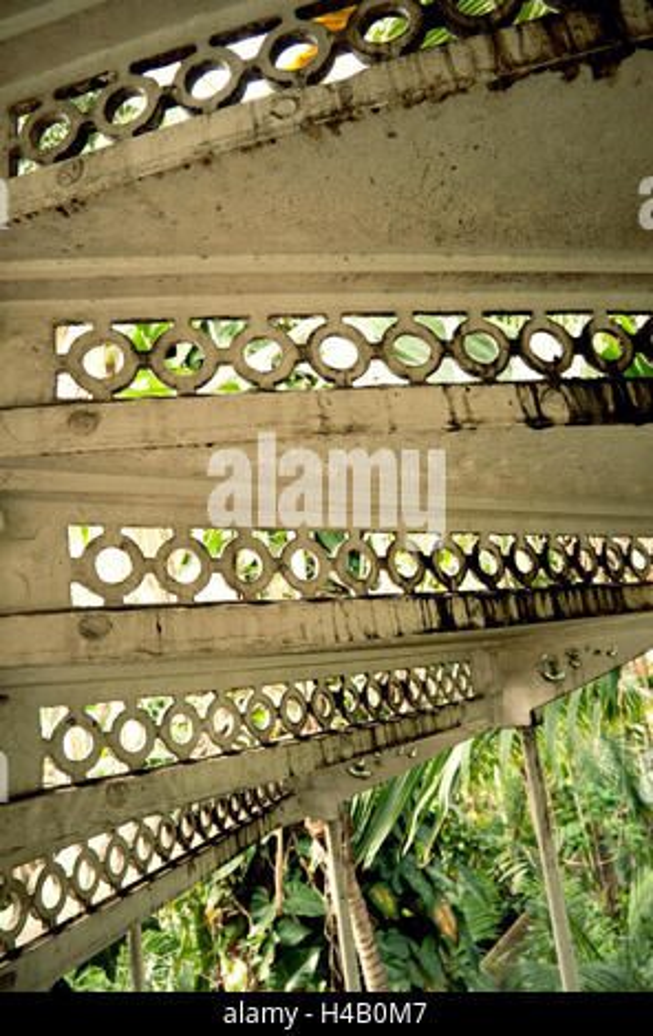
lens-to-support column at (548, 858) distance (meters) ... 3.0
camera distance the point at (268, 281) minus the point at (618, 20) (meters) ... 0.2
lens-to-point at (426, 197) distance (meters) ... 1.3
est. distance the point at (426, 197) to the support column at (548, 858) (meters) ... 2.2
the point at (43, 49) depth value (meters) ... 1.3
the point at (268, 281) ↔ the point at (43, 49) distance (meters) ... 0.4
